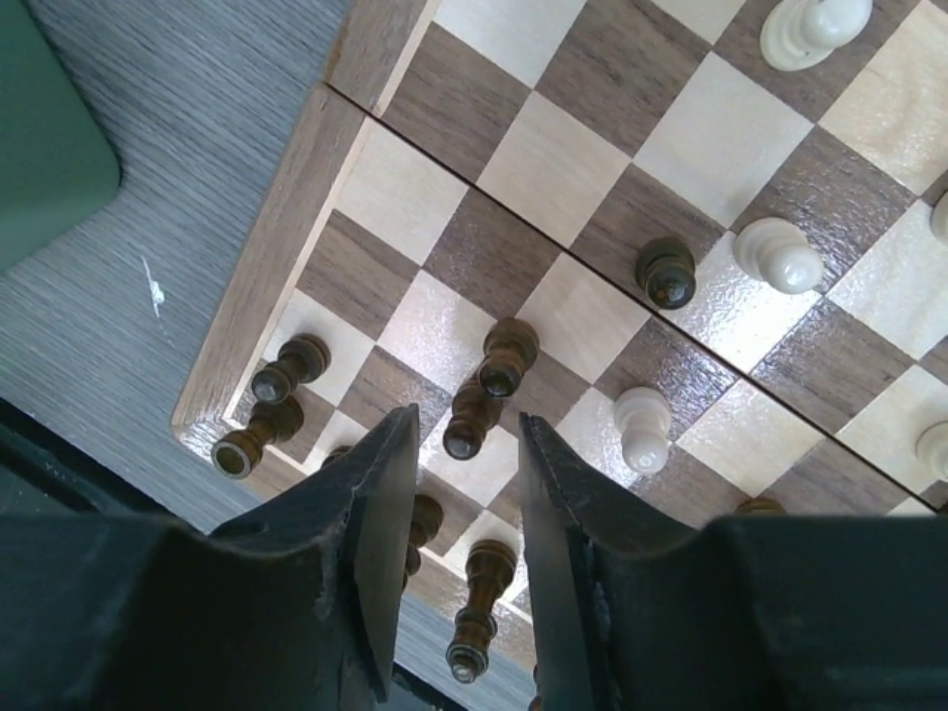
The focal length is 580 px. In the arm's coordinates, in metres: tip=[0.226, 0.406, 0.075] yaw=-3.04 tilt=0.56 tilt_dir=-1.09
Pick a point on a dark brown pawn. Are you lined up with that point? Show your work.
Dark brown pawn: at (301, 362)
Where the gripper would land: (484, 390)
Gap right in the picture ≈ -0.057 m
Gap up in the picture ≈ 0.005 m
Picture right, in the arm's axes = (cos(yaw), sin(yaw)) = (cos(-3.04), sin(-3.04)) = (-0.995, -0.101)
Picture up, in the arm's axes = (-sin(yaw), cos(yaw)) = (0.101, -0.995)
Move = gap right × picture right + gap up × picture up = -0.057 × (-0.995, -0.101) + 0.005 × (0.101, -0.995) = (0.057, 0.001) m
Goal = tip + move = (0.226, 0.406) + (0.057, 0.001) = (0.283, 0.407) m
Distance to move = √(0.057² + 0.001²) = 0.057 m
Lined up (within 0.02 m)? 0.057 ≥ 0.02, so no
